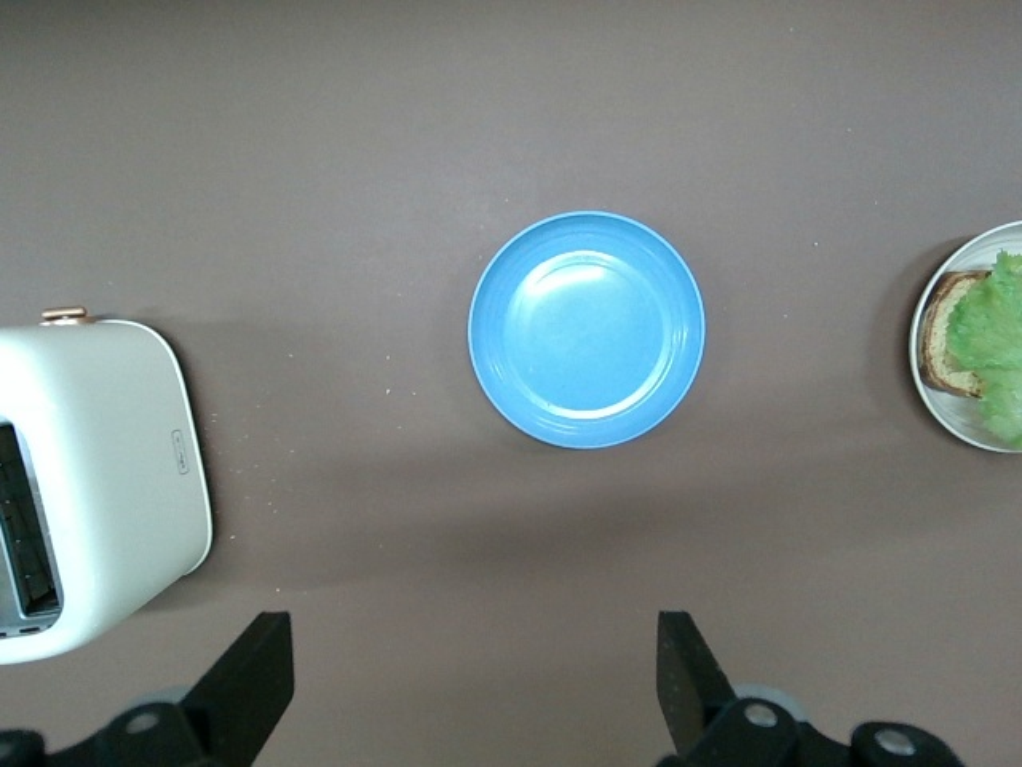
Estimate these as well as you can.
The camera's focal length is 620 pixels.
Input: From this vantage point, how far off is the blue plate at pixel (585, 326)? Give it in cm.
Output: About 53.4 cm from the camera.
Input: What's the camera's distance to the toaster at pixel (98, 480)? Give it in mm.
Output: Roughly 411 mm.
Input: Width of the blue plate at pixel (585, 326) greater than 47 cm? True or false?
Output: False.
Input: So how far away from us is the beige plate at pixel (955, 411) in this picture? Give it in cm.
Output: I'd say 54.0 cm.
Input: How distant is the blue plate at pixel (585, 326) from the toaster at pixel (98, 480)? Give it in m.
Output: My estimate is 0.379 m.
